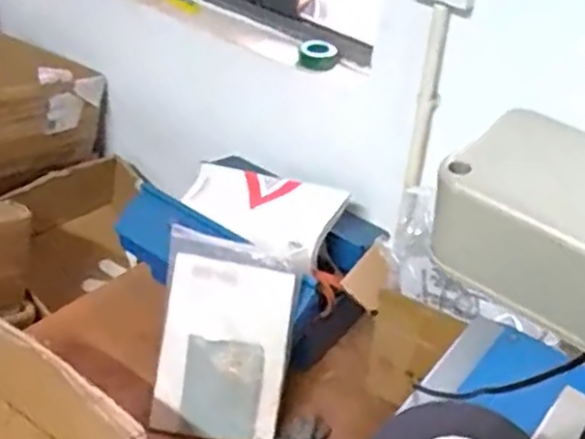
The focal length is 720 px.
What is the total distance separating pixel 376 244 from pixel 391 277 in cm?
6.0

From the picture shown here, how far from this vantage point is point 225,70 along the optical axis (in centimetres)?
148.9

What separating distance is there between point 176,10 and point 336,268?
0.653 m

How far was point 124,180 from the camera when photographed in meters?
1.554

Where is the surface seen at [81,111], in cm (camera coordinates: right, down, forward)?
(-41.2, -21.3, 145.3)

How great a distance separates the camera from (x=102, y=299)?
3.965ft

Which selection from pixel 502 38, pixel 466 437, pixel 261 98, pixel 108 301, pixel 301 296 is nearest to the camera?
pixel 466 437

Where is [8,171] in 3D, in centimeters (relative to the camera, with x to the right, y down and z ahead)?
(-52.7, -9.0, 138.9)

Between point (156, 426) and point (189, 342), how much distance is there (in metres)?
0.126

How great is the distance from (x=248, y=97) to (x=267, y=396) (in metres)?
0.729

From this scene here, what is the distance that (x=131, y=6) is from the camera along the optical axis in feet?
4.947

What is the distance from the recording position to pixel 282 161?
1.570 meters

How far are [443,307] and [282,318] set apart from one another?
0.219 m

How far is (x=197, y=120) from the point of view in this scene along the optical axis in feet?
5.499

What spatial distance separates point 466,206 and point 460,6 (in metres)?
0.778

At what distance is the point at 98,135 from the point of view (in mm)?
1580

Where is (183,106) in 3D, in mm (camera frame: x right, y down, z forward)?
(-248, -259, 1673)

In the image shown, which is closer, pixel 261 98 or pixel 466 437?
pixel 466 437

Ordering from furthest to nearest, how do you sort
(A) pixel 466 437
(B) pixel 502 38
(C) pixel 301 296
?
(C) pixel 301 296, (B) pixel 502 38, (A) pixel 466 437

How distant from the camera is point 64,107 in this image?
140.2cm

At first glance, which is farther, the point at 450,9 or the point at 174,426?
the point at 174,426

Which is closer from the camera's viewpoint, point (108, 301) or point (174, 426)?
point (174, 426)

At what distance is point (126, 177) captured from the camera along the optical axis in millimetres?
1553
